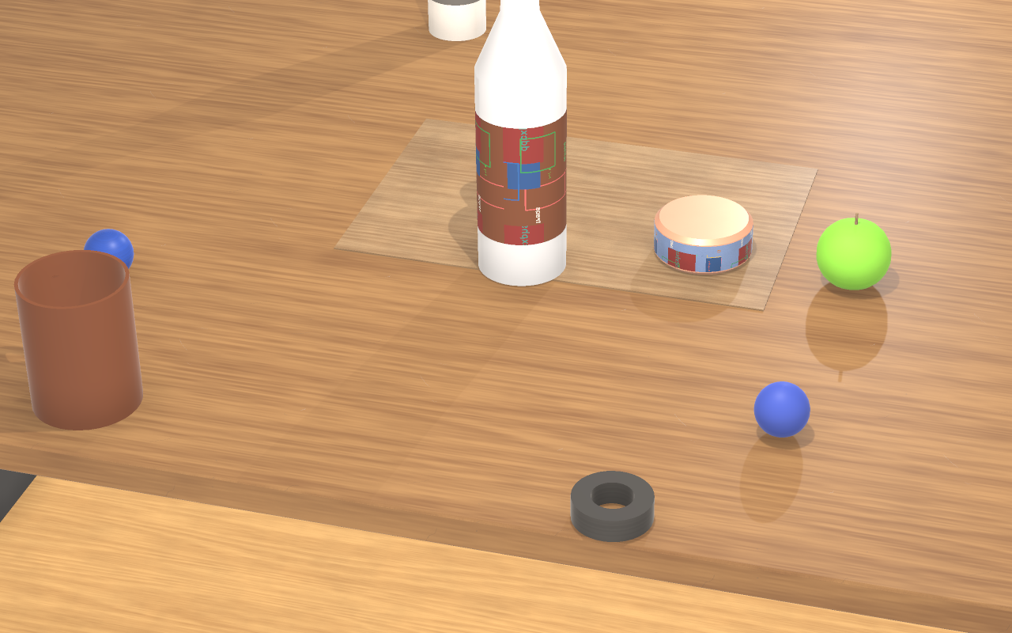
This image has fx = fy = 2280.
| point-to-point distance the mug located at (79, 340)–the ball located at (782, 409) | 0.53 m |
| point-to-point distance the can located at (703, 234)–the surface at (492, 233) | 0.18 m |
| point-to-point distance the surface at (461, 154)–the surface at (584, 514) | 0.59 m |
| point-to-point distance the surface at (657, 485)–the surface at (705, 216) | 0.35 m |
